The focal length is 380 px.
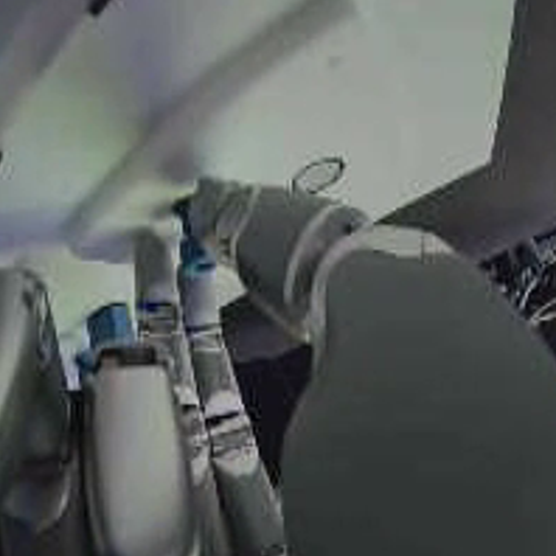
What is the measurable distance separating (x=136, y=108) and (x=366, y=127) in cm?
8.1

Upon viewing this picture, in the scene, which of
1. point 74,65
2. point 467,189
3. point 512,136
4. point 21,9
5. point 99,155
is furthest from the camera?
point 467,189

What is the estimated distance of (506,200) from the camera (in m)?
0.299

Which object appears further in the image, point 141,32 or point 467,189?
point 467,189

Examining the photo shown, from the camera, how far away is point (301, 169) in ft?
0.463

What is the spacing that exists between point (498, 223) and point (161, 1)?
1.295ft

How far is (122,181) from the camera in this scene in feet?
0.360

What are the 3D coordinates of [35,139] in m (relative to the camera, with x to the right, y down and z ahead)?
(-0.061, -0.030, 0.083)

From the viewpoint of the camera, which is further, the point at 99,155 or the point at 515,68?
the point at 515,68

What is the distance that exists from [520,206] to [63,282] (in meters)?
0.391

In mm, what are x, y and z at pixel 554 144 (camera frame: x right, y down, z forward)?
(187, -80, 215)

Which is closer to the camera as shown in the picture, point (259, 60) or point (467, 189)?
point (259, 60)

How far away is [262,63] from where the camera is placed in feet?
0.300

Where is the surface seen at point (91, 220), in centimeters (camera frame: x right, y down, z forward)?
(-6.3, -1.7, 11.9)

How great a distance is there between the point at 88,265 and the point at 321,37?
0.111 meters

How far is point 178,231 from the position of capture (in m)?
0.142

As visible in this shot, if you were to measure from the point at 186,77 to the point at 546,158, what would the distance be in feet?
0.868

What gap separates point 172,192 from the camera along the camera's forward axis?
0.407 ft

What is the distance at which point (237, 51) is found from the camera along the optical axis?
8.7cm

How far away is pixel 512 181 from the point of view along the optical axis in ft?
0.845

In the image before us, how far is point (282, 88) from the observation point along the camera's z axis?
0.102m

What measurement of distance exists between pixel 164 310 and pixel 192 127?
0.047 m

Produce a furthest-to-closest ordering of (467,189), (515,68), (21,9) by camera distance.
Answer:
(467,189), (515,68), (21,9)
